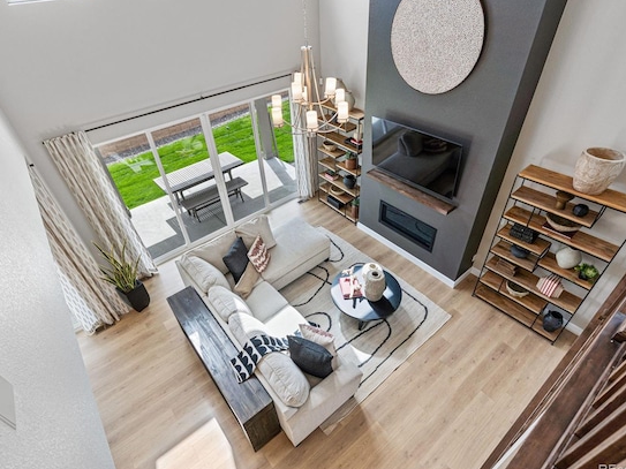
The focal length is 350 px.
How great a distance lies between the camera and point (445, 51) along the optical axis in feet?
11.6

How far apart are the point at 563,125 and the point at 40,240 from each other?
187 inches

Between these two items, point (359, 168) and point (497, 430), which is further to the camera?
point (359, 168)

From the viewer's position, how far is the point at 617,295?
2.69 metres

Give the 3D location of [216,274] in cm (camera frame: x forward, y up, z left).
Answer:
(416, -49, 118)

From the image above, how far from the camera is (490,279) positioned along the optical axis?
4491 mm

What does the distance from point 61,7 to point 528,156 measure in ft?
16.4

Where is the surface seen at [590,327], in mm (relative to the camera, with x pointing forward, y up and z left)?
(2658, -703, -2091)

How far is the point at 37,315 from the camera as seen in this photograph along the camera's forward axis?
138 centimetres

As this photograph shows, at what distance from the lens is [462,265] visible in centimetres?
466

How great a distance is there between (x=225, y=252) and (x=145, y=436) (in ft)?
7.17

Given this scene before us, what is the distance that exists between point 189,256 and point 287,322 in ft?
4.92

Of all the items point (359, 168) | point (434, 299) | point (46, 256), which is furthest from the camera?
point (359, 168)

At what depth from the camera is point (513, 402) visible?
3636 millimetres

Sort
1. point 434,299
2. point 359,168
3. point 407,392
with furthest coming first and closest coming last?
point 359,168 → point 434,299 → point 407,392

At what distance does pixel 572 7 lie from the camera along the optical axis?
3.00 meters

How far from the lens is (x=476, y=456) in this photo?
3271 millimetres

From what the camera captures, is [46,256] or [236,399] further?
[236,399]

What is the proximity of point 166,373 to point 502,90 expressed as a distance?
4.69m

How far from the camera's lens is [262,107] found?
18.4ft

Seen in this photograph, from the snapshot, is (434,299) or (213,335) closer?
(213,335)

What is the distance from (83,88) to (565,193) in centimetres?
514

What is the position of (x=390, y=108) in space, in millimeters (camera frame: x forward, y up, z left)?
(4407, 1596, -976)
